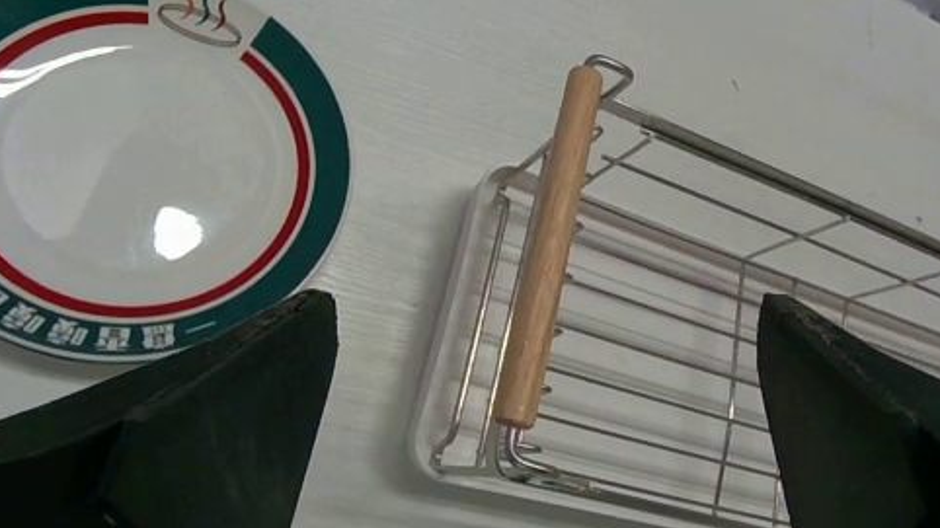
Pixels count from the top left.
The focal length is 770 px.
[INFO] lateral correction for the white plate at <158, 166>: left
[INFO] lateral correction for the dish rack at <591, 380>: right
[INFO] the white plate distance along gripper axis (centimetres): 18.2
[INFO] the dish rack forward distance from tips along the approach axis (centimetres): 12.3
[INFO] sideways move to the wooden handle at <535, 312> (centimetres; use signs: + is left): 0.8
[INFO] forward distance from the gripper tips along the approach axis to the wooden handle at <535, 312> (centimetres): 6.6
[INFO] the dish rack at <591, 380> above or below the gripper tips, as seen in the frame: below
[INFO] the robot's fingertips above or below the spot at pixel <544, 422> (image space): above
